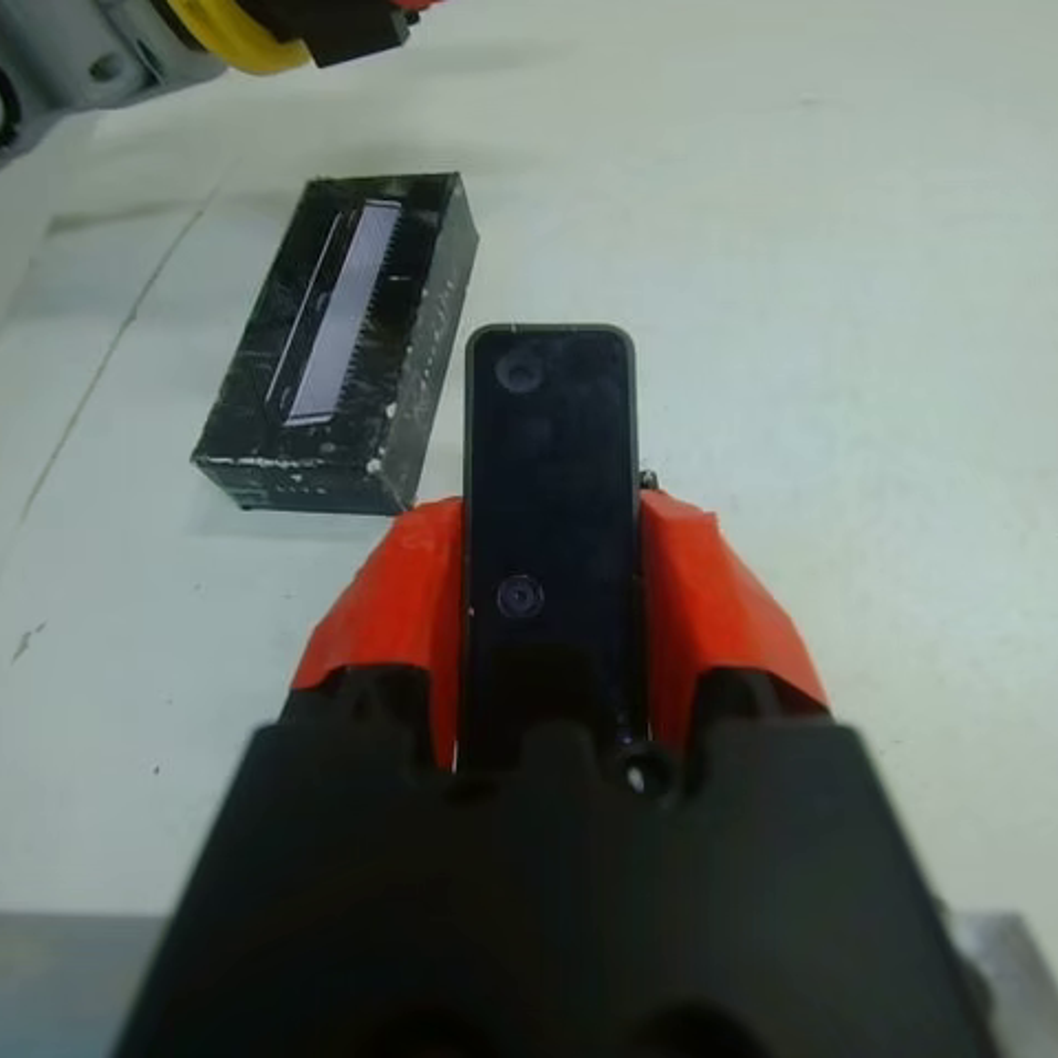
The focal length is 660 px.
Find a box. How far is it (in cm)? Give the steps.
Location: (318, 424)
Opposite edges: (251, 316), (445, 365)
Span in the image = √((445 − 251)² + (365 − 316)²) = 200 px
True span ≈ 5.6 cm
Depth = focal length × true span / span in the image = 660 × 5.6 / 200 = 18.5 cm
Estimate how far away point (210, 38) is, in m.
0.184
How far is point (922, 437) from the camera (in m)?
0.169
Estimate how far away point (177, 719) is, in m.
0.166
